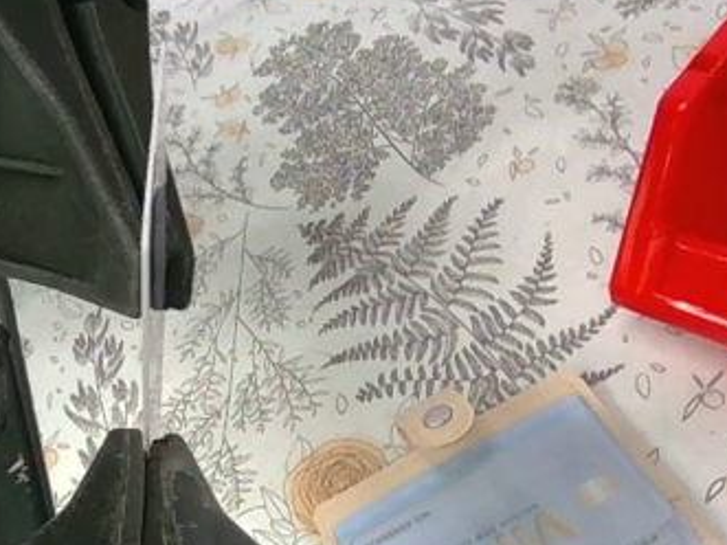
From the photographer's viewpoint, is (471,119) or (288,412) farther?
(471,119)

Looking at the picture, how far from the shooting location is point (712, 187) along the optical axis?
33.9 cm

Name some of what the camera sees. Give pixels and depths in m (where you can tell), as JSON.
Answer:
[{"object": "holder", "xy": [510, 513], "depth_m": 0.319}, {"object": "card", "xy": [152, 326]}]

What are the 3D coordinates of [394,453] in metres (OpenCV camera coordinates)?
(0.010, 0.067, 0.355)

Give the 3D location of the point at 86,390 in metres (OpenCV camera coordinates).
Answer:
(-0.127, 0.054, 0.422)

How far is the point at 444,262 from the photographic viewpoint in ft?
1.33

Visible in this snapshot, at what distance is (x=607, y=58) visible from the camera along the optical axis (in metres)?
0.45

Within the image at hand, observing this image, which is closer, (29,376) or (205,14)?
(29,376)

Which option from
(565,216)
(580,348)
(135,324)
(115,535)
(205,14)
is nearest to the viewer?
(115,535)

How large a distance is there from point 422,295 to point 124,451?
278mm

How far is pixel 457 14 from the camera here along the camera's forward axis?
0.51 meters

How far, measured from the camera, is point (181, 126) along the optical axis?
0.53m

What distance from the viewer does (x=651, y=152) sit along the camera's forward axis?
320mm

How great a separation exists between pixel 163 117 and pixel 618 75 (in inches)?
9.37

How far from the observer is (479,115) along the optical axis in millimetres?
454

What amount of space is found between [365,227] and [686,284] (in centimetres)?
15.1

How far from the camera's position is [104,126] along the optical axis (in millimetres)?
187

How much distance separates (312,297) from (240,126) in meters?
0.13
